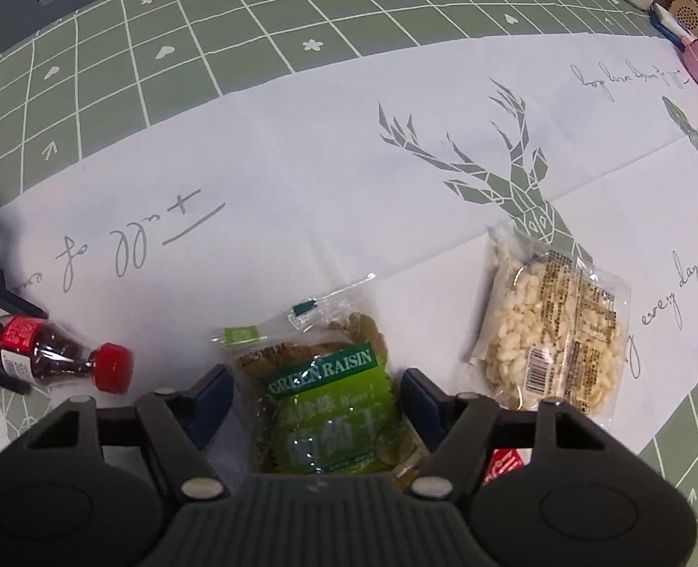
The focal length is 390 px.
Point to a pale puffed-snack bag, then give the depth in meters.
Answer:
[554,332], 0.157 meters

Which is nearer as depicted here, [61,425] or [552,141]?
[61,425]

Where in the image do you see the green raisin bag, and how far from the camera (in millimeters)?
[324, 400], 137 millimeters

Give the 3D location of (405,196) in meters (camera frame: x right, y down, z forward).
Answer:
(0.029, -0.044, 0.195)

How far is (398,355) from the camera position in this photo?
16.9 centimetres

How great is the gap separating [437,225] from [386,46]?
141 mm

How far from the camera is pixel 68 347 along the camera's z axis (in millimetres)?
136

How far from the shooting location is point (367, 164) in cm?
19.9

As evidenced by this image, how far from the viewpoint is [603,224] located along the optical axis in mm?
204

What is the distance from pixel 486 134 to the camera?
0.707 ft

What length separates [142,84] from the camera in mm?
209

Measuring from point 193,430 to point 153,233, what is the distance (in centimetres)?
11.5

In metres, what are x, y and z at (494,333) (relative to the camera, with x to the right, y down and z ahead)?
(0.063, 0.021, 0.159)

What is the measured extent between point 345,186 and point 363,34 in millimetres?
136

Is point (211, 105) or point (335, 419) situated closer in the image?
point (335, 419)

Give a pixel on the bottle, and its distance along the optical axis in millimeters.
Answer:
(47, 348), 129 millimeters

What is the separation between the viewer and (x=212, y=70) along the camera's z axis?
0.707 ft

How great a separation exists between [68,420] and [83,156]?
18.9cm

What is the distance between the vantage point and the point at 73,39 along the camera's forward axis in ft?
0.741

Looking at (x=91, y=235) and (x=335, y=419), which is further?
(x=91, y=235)
